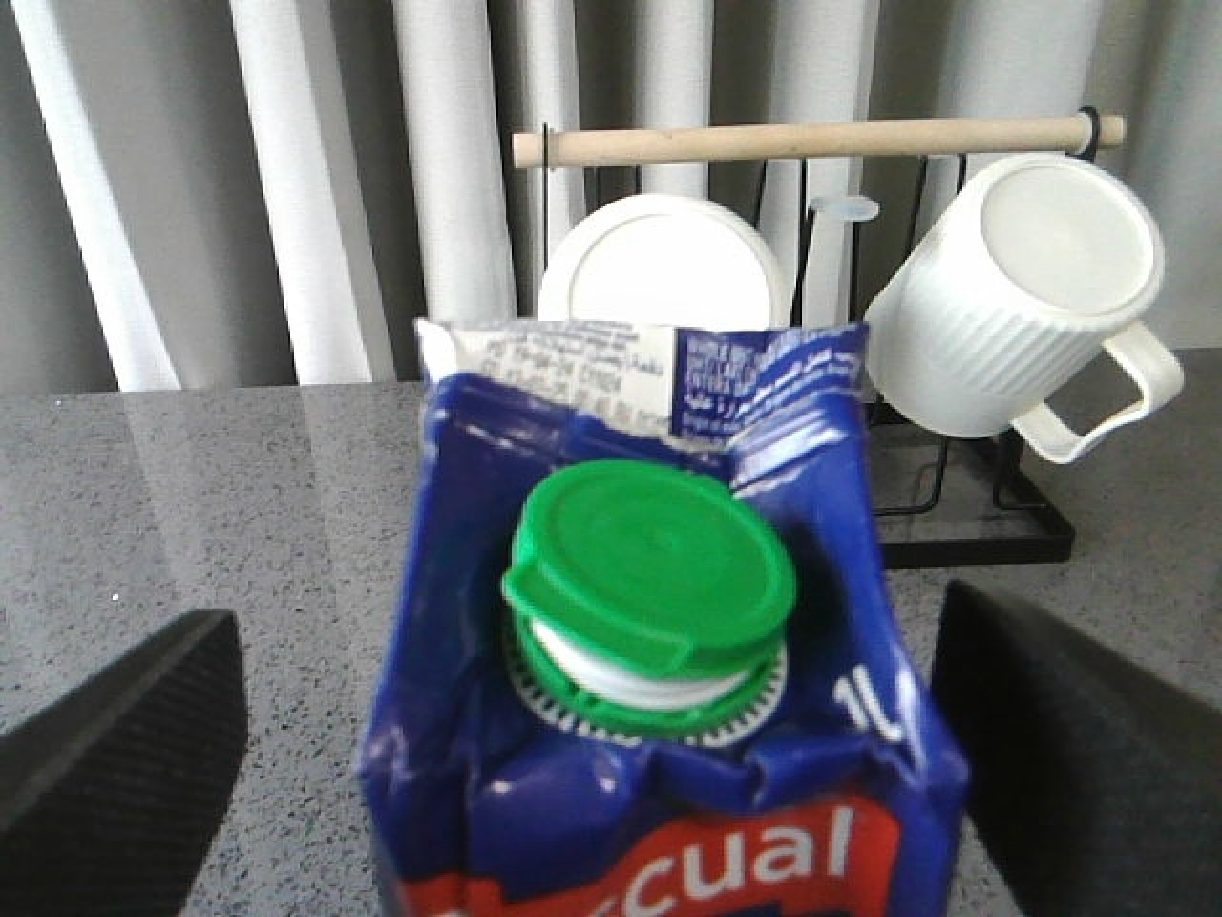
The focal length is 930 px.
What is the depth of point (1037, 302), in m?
0.322
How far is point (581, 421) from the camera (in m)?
0.122
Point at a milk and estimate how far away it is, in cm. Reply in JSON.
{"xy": [650, 767], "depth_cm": 9.3}
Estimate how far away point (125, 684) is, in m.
0.080
